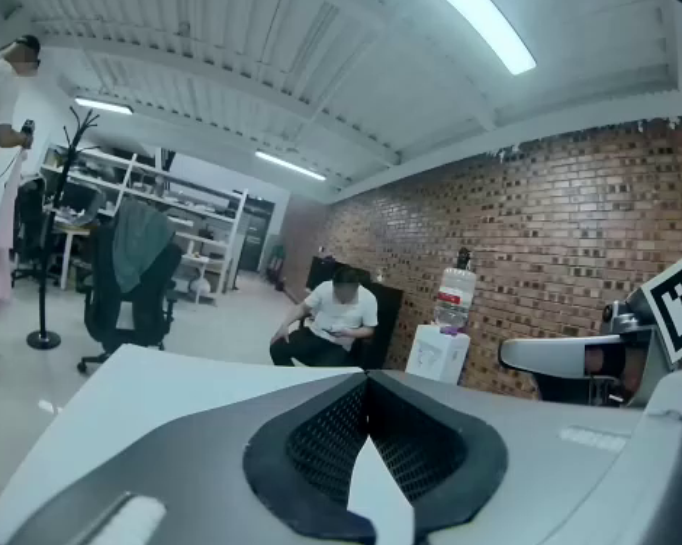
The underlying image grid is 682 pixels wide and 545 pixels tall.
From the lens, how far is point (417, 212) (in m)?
2.243

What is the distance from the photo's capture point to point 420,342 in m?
1.470

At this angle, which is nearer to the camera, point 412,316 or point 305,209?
point 412,316

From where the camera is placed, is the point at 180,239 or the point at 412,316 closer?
the point at 412,316

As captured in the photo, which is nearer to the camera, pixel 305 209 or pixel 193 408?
pixel 193 408

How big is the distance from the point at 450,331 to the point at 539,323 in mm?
579

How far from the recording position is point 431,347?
1.376 metres

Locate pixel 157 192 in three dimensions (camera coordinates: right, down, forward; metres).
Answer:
(-3.011, -1.246, 2.896)

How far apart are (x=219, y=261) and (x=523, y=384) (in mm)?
3856

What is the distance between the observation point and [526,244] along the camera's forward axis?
121.1cm

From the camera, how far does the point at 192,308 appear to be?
9.195 feet

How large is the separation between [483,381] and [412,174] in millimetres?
2287

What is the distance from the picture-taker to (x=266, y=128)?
114.68 inches

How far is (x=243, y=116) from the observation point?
2.677 meters

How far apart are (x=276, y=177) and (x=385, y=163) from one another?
2.266 meters

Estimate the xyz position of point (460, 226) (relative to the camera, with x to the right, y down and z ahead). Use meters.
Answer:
(1.043, -0.392, 1.727)

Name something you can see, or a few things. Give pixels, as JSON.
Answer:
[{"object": "tabletop", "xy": [164, 383]}]

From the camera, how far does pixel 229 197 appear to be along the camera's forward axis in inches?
134.49
